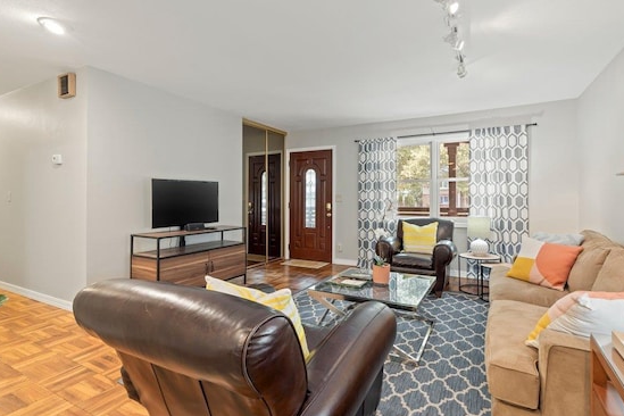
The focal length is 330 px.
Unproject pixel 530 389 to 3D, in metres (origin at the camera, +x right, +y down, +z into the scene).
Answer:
(0.92, 0.76, 1.32)

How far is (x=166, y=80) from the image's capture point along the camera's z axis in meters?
3.53

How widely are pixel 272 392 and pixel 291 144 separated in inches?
218

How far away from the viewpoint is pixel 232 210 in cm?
487

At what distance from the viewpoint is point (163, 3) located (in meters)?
2.15

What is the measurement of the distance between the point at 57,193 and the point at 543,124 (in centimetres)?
571

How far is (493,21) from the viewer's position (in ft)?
7.33

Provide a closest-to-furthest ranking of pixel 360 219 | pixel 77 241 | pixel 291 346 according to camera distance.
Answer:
pixel 291 346
pixel 77 241
pixel 360 219

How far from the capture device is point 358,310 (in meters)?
1.43

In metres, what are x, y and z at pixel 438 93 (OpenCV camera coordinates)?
(1.49, -1.35, 3.74)

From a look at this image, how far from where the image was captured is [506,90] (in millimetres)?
3593

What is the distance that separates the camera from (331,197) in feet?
18.5

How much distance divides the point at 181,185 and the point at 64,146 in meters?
1.14

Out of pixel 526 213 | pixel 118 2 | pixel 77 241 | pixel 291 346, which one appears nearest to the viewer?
pixel 291 346

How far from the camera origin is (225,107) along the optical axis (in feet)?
14.9

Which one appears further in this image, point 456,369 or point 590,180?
point 590,180

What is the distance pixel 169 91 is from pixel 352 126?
9.25 ft

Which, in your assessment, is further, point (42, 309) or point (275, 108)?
point (275, 108)

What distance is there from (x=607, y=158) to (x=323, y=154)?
3838mm

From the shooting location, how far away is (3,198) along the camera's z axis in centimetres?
420

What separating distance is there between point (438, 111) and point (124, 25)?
12.4 feet

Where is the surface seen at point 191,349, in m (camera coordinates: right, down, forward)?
(-0.27, 0.32, 0.75)

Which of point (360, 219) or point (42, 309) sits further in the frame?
point (360, 219)
